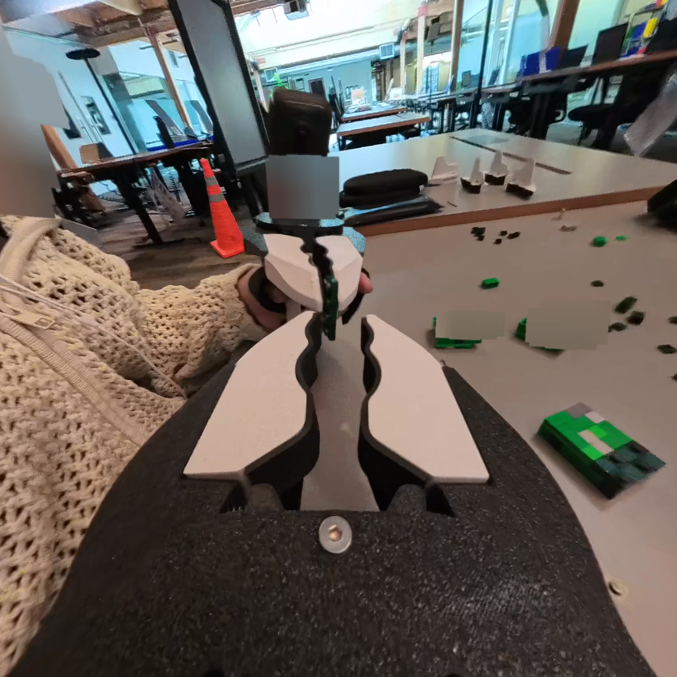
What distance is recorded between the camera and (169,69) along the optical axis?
485.1 cm

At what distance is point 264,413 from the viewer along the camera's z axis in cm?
7.7

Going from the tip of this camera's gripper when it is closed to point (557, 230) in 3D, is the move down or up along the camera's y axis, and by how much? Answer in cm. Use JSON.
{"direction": "up", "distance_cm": 15.7}

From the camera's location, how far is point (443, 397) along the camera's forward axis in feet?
0.272

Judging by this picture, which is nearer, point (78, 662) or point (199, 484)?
point (78, 662)

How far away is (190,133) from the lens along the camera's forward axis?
3.813 m

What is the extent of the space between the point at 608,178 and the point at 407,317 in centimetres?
54.3

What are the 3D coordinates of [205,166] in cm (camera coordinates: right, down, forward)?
(-99.7, -128.8, 212.8)

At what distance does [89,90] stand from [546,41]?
242.08 inches

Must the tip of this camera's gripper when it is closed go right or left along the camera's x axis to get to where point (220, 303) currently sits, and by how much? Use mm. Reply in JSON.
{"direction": "left", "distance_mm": 126}

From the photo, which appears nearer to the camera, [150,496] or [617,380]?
[150,496]

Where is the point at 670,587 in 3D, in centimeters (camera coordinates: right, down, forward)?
(15.6, 11.7, 13.3)

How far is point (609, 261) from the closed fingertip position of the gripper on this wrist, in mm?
406

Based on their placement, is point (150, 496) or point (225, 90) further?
point (225, 90)

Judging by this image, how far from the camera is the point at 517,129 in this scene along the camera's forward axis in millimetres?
3608

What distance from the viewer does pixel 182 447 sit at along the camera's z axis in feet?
0.223

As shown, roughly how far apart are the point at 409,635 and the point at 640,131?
3743mm

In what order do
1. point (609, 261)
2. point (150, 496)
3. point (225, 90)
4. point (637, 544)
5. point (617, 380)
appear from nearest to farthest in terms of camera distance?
point (150, 496) < point (637, 544) < point (617, 380) < point (609, 261) < point (225, 90)

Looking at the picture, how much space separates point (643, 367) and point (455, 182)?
1.921 feet

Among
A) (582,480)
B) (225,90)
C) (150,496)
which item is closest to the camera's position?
(150,496)

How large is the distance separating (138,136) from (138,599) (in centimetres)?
647.1

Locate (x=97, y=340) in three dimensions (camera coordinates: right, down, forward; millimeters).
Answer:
(-193, 2, 227)

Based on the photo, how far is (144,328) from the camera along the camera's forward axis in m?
0.293

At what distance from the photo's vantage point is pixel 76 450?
186 mm

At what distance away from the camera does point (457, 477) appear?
6.2 centimetres

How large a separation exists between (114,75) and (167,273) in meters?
4.904

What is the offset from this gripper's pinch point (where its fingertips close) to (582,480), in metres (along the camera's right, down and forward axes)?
(0.148, 0.096, 0.030)
